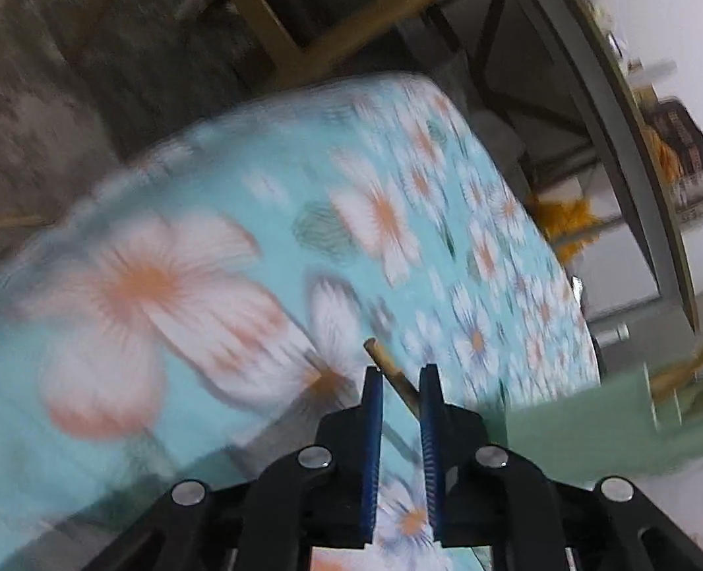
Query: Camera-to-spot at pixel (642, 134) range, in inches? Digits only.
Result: 18.5
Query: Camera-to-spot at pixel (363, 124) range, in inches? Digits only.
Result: 8.4
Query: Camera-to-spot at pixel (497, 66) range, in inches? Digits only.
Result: 52.6
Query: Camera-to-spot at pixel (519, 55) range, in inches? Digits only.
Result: 50.5
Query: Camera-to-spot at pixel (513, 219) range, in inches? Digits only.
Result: 15.3
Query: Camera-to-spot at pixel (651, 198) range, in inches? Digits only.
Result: 20.8
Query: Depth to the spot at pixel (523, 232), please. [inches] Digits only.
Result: 15.5
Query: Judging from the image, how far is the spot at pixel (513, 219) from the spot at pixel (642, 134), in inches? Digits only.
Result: 13.0
